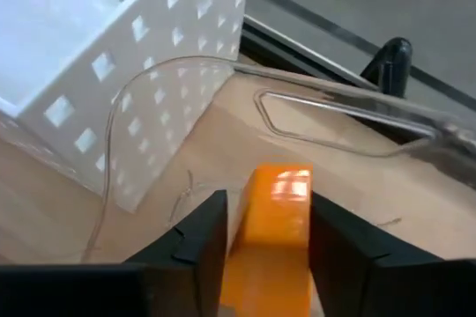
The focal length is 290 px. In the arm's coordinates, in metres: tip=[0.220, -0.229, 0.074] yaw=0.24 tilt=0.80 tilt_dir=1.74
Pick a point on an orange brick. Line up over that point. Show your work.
Orange brick: at (275, 207)
Where the gripper would land: (268, 206)
Error right in the image ≈ 0.000 m
Error up in the image ≈ -0.005 m
Image right, in the arm's axes = (cos(yaw), sin(yaw)) = (cos(0.24), sin(0.24)) = (0.971, 0.238)
Image up, in the arm's axes = (-sin(yaw), cos(yaw)) = (-0.238, 0.971)
Move = error right × image right + error up × image up = 0.000 × (0.971, 0.238) + (-0.005) × (-0.238, 0.971) = (0.001, -0.005) m
New position = tip + move = (0.220, -0.229) + (0.001, -0.005) = (0.221, -0.234) m
Length of the move = √(0.001² + (-0.005)²) = 0.005 m
Lined up to begin with (within 0.02 m)? 0.005 < 0.02, so yes
